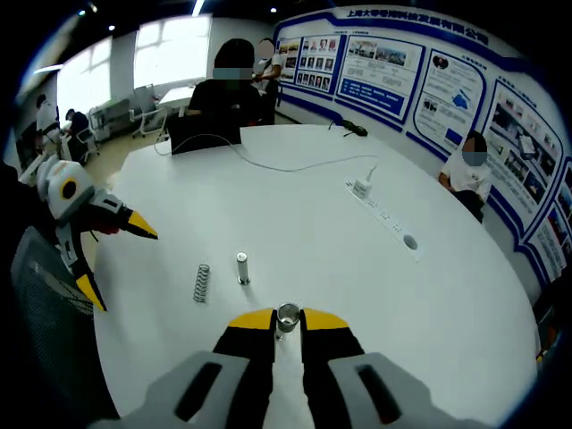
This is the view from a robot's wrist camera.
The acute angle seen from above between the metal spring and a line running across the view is 86°.
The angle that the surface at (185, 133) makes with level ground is 79°.
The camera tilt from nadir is 47°.
